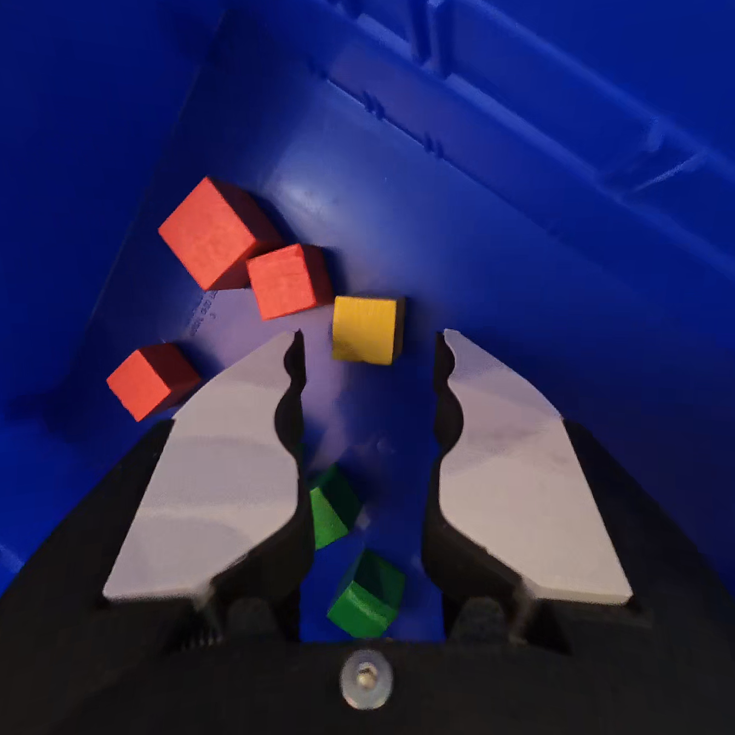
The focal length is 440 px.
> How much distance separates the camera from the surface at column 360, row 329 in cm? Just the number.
13.8
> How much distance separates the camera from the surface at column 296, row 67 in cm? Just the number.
14.7
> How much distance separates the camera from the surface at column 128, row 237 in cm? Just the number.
17.3
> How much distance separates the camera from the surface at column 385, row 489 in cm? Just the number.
17.1
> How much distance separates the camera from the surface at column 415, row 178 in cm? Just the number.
14.5
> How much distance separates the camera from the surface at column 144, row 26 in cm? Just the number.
12.9
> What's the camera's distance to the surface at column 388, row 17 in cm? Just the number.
8.8
